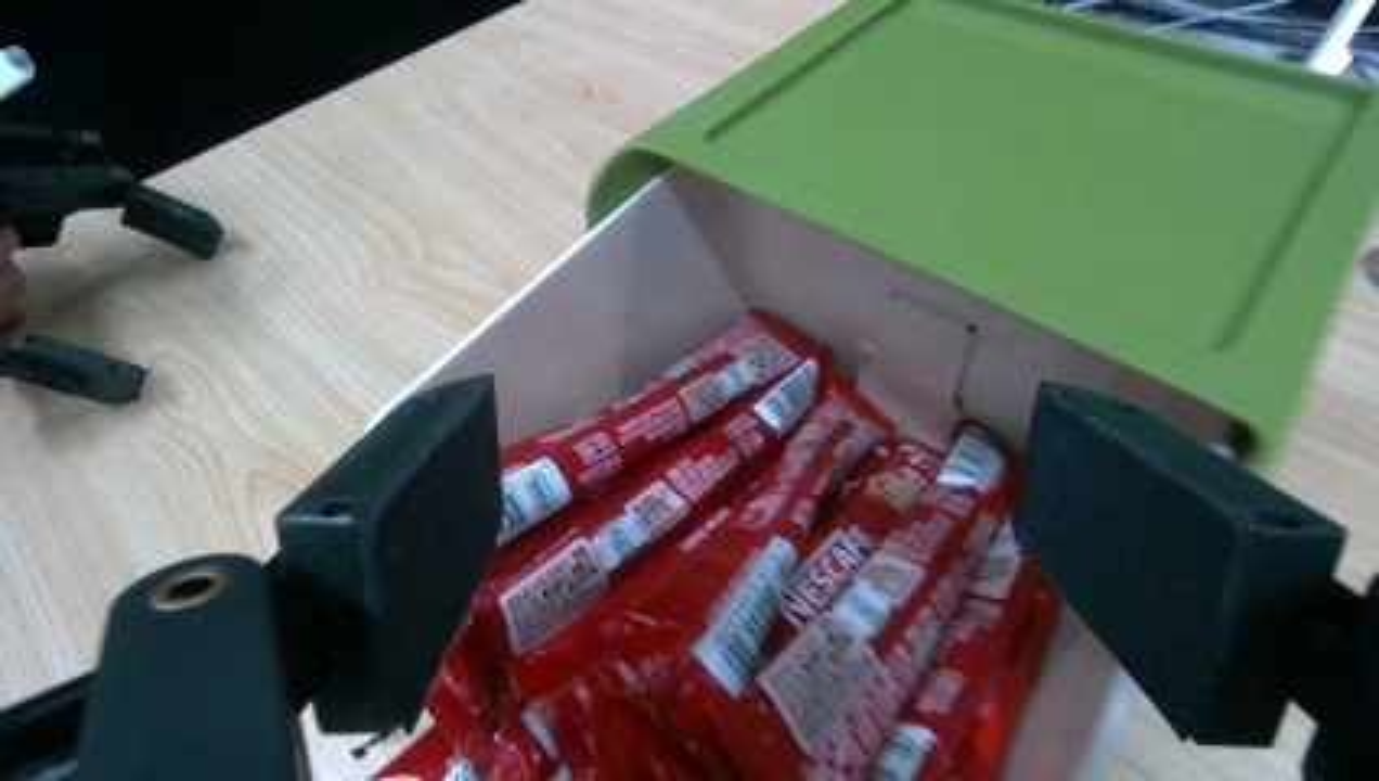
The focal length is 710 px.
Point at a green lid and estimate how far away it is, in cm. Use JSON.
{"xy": [1107, 170], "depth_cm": 15.6}
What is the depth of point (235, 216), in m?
0.39
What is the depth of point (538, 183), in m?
0.39
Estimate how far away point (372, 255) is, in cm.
35.7
